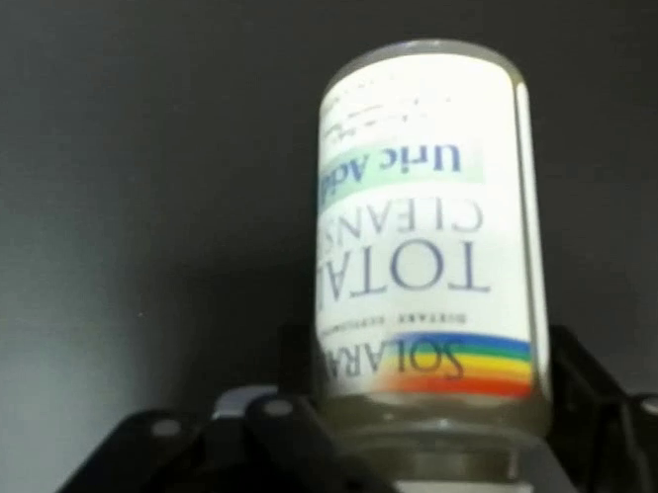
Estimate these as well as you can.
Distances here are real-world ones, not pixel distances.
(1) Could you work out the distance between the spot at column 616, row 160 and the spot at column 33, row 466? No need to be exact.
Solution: 0.18m
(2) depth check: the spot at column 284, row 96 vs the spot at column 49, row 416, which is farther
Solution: the spot at column 284, row 96
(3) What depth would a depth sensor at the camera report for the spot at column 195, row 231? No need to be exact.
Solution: 0.19m
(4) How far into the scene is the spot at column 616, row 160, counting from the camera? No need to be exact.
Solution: 0.21m
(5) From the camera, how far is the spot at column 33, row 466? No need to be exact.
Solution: 0.18m
